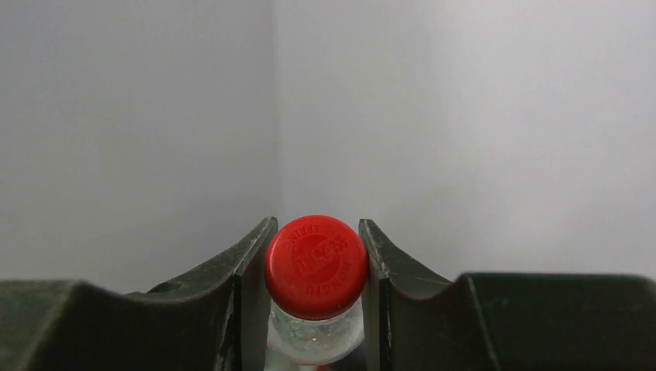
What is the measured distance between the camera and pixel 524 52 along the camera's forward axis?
0.258 meters

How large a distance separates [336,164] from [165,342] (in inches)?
17.08

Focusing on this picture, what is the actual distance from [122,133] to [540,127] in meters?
0.476

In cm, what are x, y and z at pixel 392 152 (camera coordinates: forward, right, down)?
(39.2, 6.8, -3.7)

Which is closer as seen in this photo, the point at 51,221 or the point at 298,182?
the point at 51,221

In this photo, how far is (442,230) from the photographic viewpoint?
0.371m

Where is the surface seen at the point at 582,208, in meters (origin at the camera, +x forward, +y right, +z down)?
(0.259, 0.194, 0.019)

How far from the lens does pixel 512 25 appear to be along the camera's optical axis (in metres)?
0.260

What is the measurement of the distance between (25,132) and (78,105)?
60 mm

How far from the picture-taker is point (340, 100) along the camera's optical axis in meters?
0.437

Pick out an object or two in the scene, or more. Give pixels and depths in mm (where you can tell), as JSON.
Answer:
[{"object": "red cap", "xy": [316, 267], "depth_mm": 103}, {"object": "clear plastic bottle", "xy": [316, 328]}]

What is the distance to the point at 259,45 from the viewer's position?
20.40 inches

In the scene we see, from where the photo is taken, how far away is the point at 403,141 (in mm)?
375

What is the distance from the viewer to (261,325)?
0.355ft

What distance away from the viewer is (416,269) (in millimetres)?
87

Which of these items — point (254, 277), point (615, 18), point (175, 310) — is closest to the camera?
point (175, 310)

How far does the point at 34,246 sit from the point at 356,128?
0.432 metres

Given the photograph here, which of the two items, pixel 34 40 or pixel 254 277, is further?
pixel 34 40
